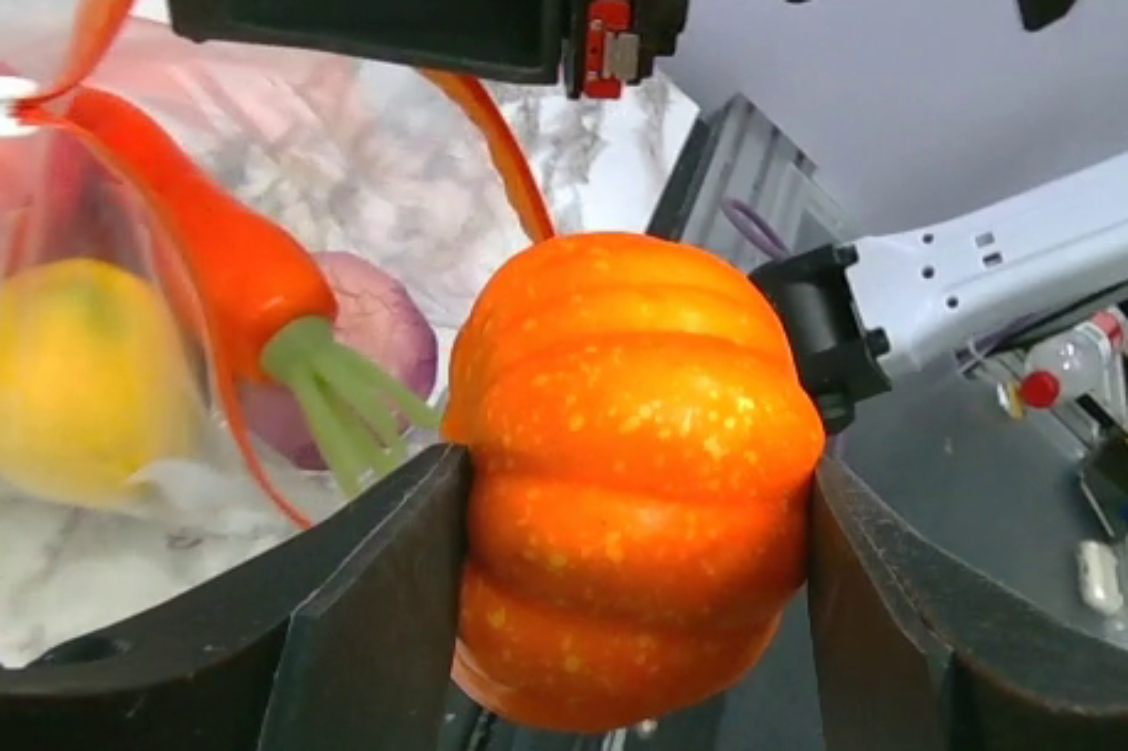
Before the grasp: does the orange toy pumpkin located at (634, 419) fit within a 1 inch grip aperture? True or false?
False
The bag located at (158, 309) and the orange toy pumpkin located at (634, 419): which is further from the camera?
The bag
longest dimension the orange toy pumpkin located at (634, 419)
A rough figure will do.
7 centimeters
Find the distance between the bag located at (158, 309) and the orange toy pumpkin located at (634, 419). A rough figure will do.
21 centimeters
